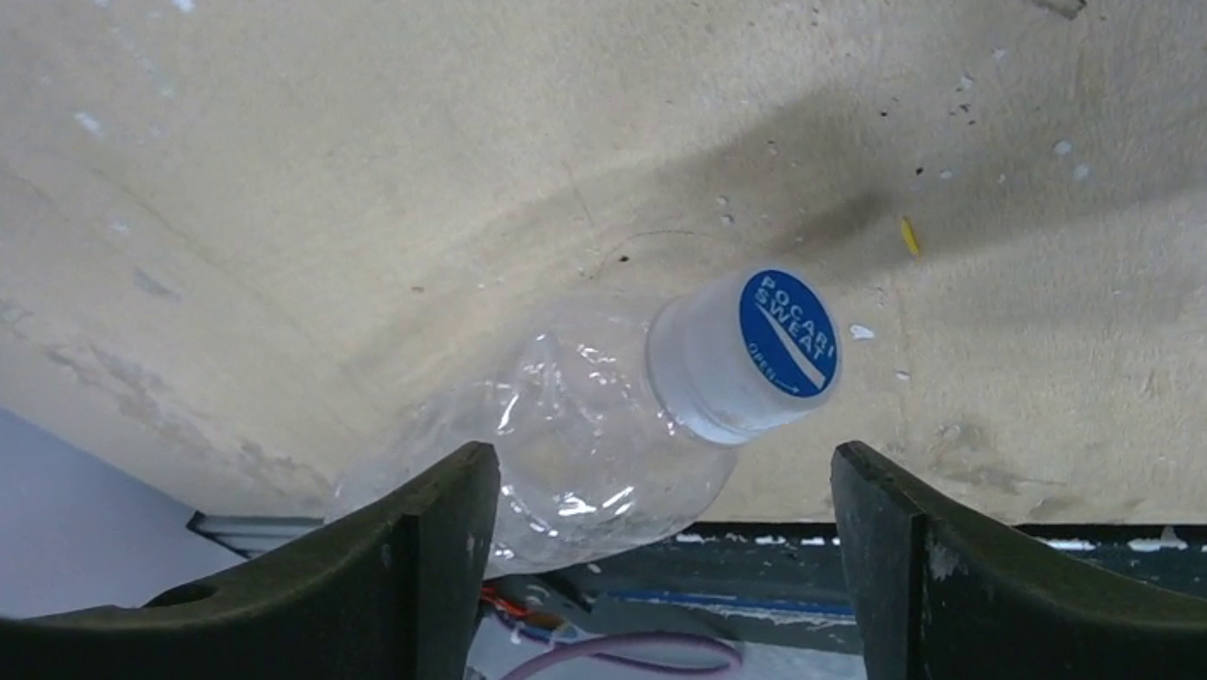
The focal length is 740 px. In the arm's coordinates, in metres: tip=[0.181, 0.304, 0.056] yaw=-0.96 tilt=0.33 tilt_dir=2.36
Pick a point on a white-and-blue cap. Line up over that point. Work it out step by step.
White-and-blue cap: at (757, 347)
Where the gripper would land: (675, 431)
Error right in the picture ≈ 0.014 m
Error up in the picture ≈ 0.032 m
Picture right, in the arm's axes = (cos(yaw), sin(yaw)) = (cos(-0.96), sin(-0.96)) = (0.574, -0.819)
Picture up, in the arm's axes = (-sin(yaw), cos(yaw)) = (0.819, 0.574)
Move = error right × picture right + error up × picture up = 0.014 × (0.574, -0.819) + 0.032 × (0.819, 0.574) = (0.034, 0.007) m
Target = tip + move = (0.181, 0.304) + (0.034, 0.007) = (0.215, 0.311) m
Distance to move = √(0.034² + 0.007²) = 0.035 m
Lined up to begin with (within 0.02 m)? 0.035 ≥ 0.02, so no
